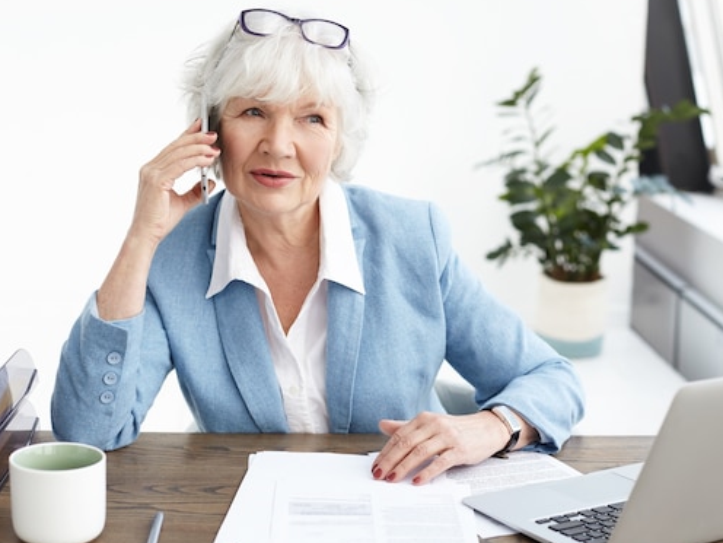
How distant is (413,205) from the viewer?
2.10m

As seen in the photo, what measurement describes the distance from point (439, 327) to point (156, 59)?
10.8 feet

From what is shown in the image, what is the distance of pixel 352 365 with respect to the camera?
1949 mm

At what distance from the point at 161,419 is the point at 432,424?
2409 mm

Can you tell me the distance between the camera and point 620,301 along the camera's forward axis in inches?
205

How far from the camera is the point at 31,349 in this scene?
14.9 feet

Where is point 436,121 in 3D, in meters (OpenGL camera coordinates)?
(0.32, 0.63, -5.06)

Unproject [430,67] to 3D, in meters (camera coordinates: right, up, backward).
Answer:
(0.29, 0.86, -5.01)

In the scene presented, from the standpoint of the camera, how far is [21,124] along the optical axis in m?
5.04

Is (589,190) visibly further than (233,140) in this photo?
Yes

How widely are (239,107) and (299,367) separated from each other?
17.3 inches

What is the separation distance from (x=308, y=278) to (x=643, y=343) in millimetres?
3162

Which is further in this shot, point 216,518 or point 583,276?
point 583,276

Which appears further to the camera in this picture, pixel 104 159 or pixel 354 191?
pixel 104 159

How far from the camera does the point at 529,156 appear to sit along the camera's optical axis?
16.7 feet

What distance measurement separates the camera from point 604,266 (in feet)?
16.9

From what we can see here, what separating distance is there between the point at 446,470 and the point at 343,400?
1.08 feet

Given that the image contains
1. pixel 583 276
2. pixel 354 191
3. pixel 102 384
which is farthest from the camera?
pixel 583 276

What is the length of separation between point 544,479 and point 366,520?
306 mm

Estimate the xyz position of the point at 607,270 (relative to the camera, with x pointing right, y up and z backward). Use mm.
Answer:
(1062, 3, -5142)

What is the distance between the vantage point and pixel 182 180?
5288 millimetres

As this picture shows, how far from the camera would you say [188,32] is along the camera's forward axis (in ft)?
16.4

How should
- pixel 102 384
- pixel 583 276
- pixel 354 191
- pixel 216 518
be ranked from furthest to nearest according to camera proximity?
pixel 583 276
pixel 354 191
pixel 102 384
pixel 216 518
